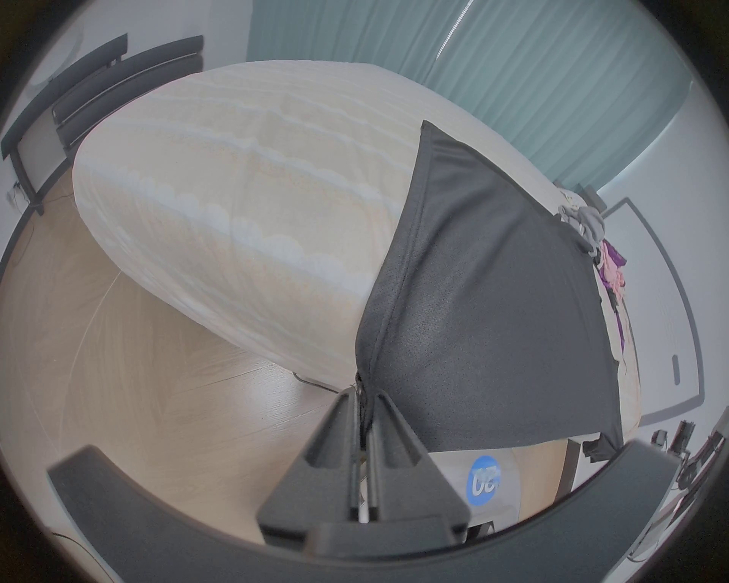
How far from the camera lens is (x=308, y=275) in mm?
116

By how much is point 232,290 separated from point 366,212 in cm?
11.4

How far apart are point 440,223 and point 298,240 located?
118 millimetres

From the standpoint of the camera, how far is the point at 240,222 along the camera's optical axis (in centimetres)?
10.9

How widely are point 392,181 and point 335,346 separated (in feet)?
0.504

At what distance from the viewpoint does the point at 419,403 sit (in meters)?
0.120

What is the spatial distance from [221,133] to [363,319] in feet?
0.692

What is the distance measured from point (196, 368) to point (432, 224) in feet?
1.849

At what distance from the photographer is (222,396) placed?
0.367m

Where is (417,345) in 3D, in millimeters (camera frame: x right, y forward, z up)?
(36, 128, -36)

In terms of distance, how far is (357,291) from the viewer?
0.393ft

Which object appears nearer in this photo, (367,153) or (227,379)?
(367,153)

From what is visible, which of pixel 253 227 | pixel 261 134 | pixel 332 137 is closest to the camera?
pixel 253 227

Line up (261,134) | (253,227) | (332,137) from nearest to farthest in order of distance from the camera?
(253,227), (261,134), (332,137)

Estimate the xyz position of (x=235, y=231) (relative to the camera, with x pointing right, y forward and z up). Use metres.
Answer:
(-0.081, 0.108, 0.038)

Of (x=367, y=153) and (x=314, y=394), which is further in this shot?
(x=314, y=394)

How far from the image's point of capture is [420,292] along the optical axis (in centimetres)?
13.9

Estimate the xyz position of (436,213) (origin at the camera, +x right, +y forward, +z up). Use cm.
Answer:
(6.4, 16.0, 6.8)

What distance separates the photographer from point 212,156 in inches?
4.52

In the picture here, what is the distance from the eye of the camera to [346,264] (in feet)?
0.393

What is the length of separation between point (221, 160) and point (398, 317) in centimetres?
18.1

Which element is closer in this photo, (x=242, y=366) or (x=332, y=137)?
(x=332, y=137)

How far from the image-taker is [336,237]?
124 mm
